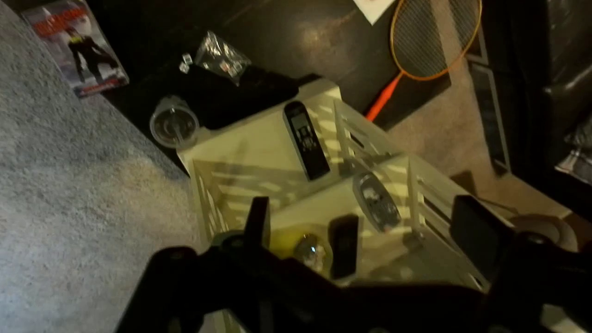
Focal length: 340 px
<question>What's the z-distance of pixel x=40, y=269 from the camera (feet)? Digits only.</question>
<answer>4.5</answer>
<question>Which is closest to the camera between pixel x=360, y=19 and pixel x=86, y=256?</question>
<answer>pixel x=360, y=19</answer>
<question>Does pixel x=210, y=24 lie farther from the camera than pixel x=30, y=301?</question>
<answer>nope</answer>
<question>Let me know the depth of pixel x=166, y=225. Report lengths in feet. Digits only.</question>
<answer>4.8</answer>
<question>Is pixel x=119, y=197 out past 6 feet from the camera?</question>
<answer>nope</answer>
